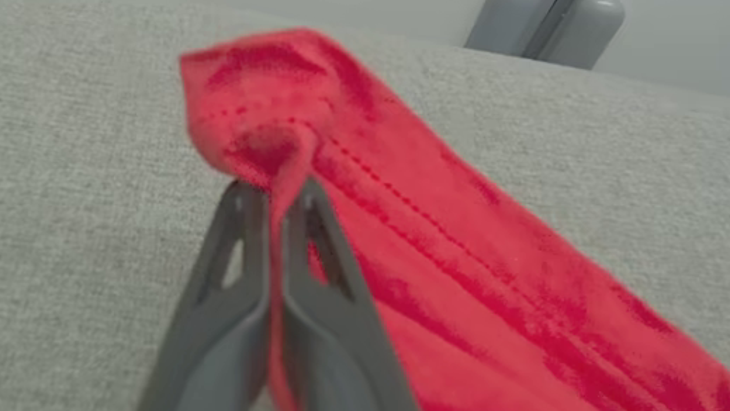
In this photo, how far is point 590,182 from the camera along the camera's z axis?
21.9 centimetres

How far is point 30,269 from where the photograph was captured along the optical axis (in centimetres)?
15.2

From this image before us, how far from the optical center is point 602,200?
21.3 centimetres

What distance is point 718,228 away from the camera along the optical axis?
216 millimetres

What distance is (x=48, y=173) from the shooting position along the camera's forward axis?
0.563 ft

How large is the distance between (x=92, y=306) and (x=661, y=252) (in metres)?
0.153

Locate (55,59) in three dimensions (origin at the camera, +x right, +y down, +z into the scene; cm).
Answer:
(-9.8, -4.6, 20.5)

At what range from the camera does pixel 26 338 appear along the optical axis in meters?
0.141

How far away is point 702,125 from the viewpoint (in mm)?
259

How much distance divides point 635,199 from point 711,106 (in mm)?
82

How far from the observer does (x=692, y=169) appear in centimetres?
23.6

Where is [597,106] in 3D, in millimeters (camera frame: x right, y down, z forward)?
(82, -36, 253)

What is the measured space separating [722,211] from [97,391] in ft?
0.619

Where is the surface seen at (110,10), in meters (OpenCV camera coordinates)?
(-0.090, -0.069, 0.230)

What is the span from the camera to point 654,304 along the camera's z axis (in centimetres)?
18.8
